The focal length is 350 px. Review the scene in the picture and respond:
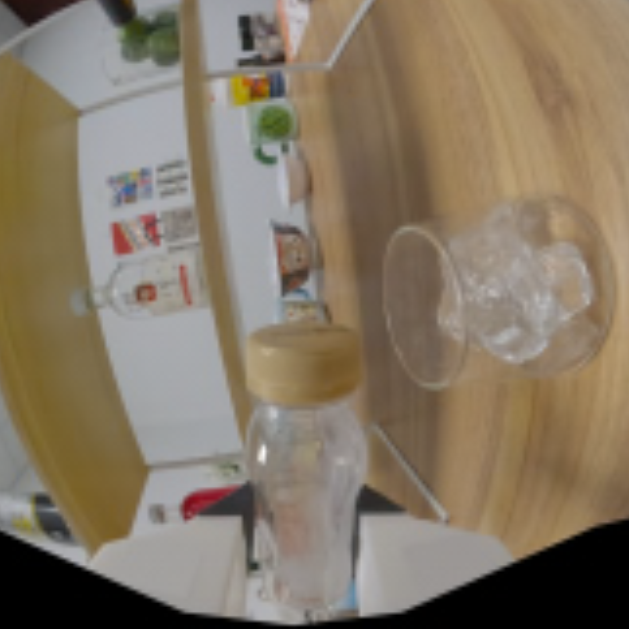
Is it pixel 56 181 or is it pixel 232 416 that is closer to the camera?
pixel 56 181

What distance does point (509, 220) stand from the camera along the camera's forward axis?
107 millimetres

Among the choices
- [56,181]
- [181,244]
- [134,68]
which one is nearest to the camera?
[134,68]

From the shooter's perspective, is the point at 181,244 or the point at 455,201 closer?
the point at 455,201

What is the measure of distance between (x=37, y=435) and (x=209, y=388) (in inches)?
78.61

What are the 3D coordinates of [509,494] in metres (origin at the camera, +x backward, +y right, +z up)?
(-0.174, 0.131, -0.117)

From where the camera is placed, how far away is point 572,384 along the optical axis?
12.6 cm

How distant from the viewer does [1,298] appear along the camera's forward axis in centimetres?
16.3

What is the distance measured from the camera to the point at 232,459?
406 millimetres

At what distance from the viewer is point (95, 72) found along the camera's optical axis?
1.488 metres

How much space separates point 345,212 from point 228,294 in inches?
11.37

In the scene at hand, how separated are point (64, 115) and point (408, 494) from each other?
0.595m

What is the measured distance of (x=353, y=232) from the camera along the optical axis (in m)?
0.414

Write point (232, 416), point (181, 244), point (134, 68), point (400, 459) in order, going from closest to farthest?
point (134, 68) → point (400, 459) → point (181, 244) → point (232, 416)

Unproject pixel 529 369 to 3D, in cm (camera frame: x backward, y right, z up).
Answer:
(-10.8, 8.1, -2.0)

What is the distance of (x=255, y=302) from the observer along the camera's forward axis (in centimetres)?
204.4

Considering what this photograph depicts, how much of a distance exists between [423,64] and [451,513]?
1.195 ft

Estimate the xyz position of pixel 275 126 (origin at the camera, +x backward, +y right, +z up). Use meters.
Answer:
(-0.558, -0.067, 0.346)

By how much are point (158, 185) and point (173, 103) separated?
55.8 centimetres

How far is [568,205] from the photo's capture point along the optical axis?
109 mm

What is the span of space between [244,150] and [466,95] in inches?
77.55

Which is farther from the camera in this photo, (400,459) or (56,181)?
(400,459)

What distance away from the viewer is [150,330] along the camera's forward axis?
1.938 meters
